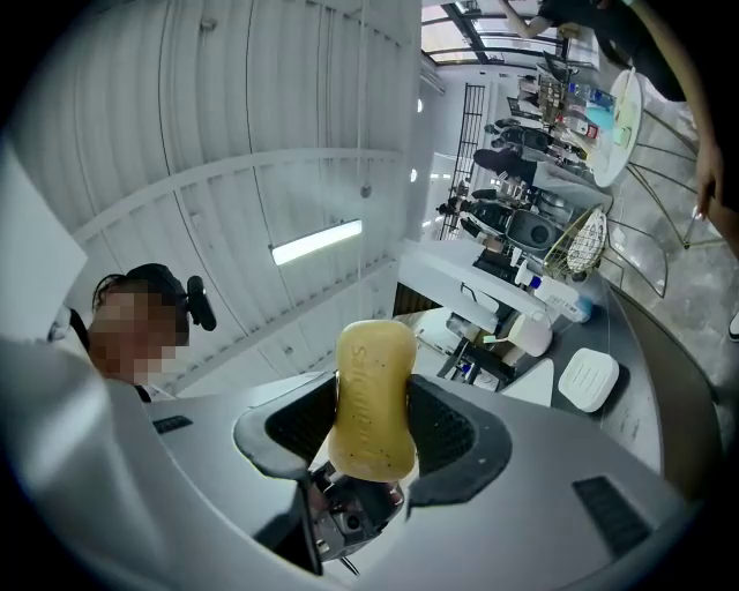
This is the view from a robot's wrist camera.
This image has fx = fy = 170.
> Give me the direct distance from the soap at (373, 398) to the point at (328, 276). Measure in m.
2.59
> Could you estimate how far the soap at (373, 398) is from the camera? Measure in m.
0.08
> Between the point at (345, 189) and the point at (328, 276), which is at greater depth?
point at (328, 276)
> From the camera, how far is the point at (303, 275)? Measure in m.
2.21
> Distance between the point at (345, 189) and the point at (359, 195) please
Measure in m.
0.26
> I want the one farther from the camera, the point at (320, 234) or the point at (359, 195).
point at (359, 195)
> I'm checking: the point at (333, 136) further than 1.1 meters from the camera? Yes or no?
yes
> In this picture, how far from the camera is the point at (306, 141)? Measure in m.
1.38
